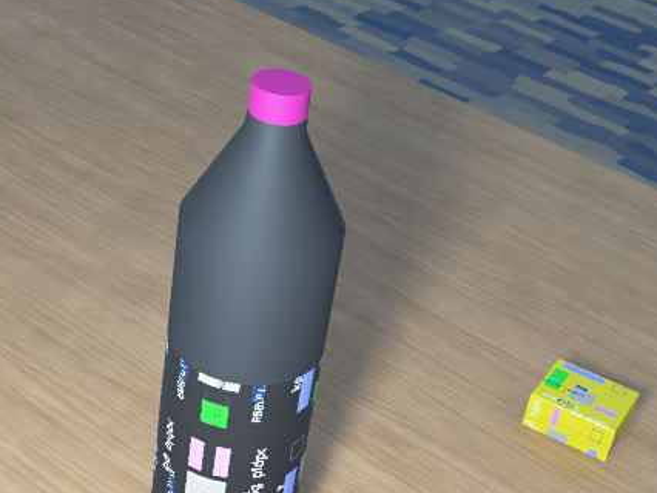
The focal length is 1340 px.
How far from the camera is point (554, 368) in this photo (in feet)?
3.199

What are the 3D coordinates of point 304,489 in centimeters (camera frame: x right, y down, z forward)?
(-1.6, 15.9, 87.0)

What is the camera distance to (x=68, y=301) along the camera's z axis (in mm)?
1006

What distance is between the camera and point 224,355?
69.5 centimetres

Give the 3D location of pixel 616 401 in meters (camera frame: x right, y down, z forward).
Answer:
(0.205, 0.111, 0.953)

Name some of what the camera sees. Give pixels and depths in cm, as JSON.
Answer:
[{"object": "box", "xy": [580, 409], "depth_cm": 93.9}, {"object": "bottle", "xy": [244, 344], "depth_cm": 69.0}]

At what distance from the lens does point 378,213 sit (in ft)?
3.885

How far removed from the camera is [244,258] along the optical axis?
2.175 ft

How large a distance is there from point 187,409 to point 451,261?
1.490 ft

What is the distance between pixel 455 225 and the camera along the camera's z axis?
3.890 ft

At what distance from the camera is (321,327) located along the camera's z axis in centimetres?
71.2

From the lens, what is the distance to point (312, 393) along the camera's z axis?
2.428 feet
